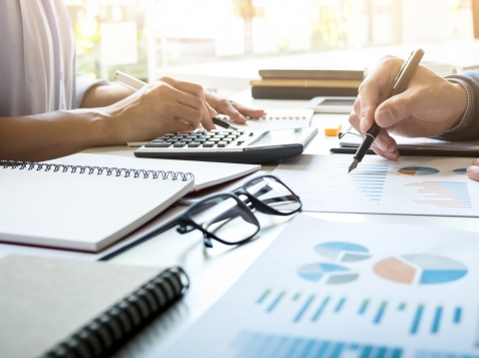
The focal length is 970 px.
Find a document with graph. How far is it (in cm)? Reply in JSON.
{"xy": [406, 188], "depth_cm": 83.1}
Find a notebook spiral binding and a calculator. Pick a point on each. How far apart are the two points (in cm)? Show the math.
Notebook spiral binding: at (90, 169), depth ≈ 81.8 cm
Calculator: at (231, 145), depth ≈ 93.2 cm
Offset in the image plane ≈ 11.2 cm
Depth offset = 93.2 - 81.8 = 11.4 cm
Straight-line distance = sqrt(offset in the image plane^2 + depth offset^2) = sqrt(11.2^2 + 11.4^2) = 16.0 cm
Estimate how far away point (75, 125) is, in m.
1.032
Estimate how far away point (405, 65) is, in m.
1.005
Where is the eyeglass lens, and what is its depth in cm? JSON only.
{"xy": [226, 220], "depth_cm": 74.0}
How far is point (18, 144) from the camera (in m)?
1.001
